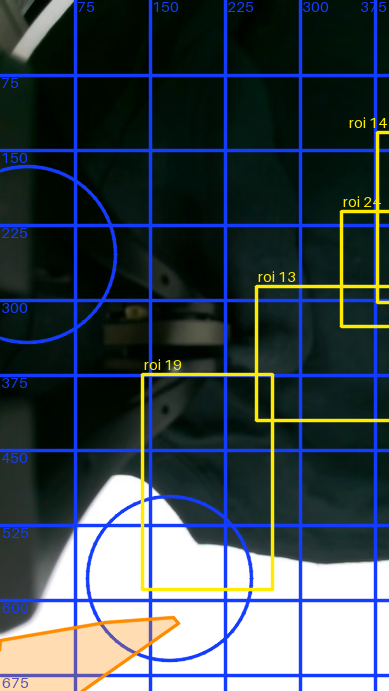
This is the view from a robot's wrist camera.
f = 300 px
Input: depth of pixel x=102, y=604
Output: The depth is 6.6 inches.
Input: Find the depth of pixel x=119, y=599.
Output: 6.6 inches from the camera.
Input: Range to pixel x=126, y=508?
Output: Pixel x=126, y=508 sits about 6.7 inches away.
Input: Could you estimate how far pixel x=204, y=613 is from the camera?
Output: Pixel x=204, y=613 sits about 6.4 inches away.
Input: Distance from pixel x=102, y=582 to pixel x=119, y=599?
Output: Around 0.5 inches, point to point.
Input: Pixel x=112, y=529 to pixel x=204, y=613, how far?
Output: 2.7 inches
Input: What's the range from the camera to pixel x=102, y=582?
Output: It's about 6.6 inches away.
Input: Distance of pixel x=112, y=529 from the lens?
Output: About 6.7 inches from the camera.
